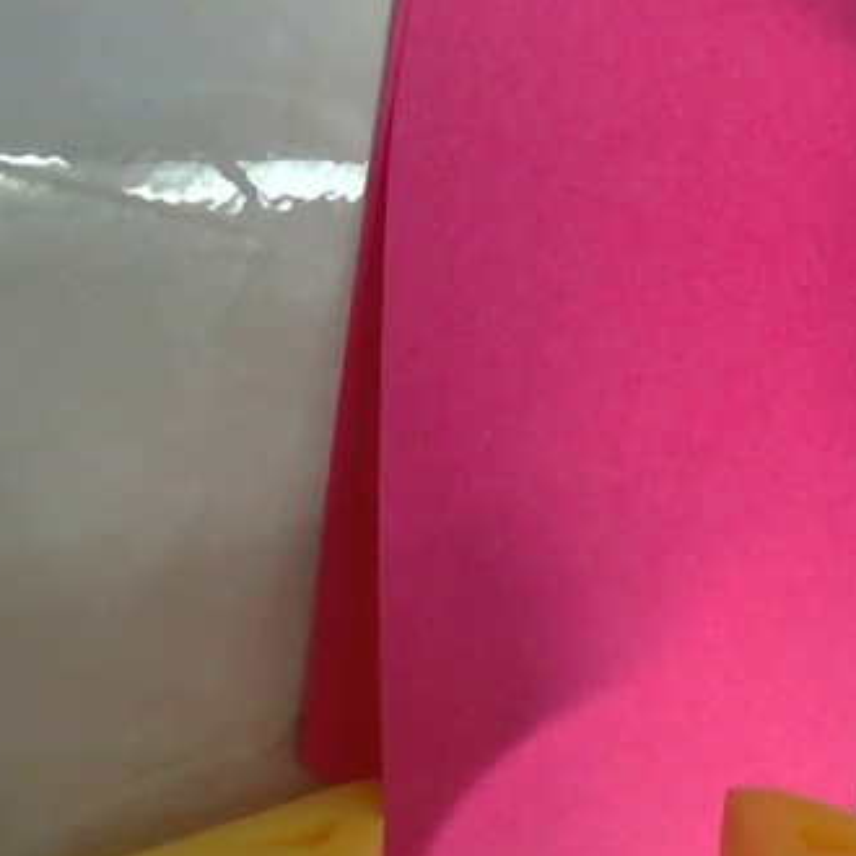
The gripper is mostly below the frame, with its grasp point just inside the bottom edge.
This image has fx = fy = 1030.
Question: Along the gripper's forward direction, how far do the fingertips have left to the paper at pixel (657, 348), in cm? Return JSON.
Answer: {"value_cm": 2.9}

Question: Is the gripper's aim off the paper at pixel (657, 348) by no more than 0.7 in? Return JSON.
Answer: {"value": false}

